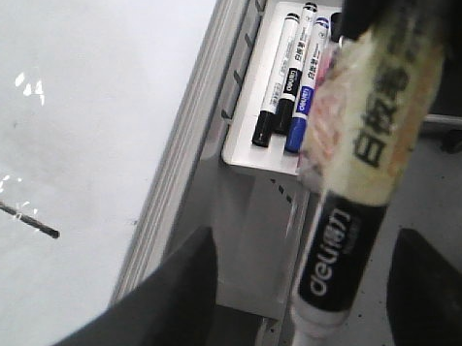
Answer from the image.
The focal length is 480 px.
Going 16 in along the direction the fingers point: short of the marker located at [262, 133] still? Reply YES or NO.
NO

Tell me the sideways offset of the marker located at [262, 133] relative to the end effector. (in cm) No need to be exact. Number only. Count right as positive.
-3

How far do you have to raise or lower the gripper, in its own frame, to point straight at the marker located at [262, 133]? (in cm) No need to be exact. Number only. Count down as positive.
9

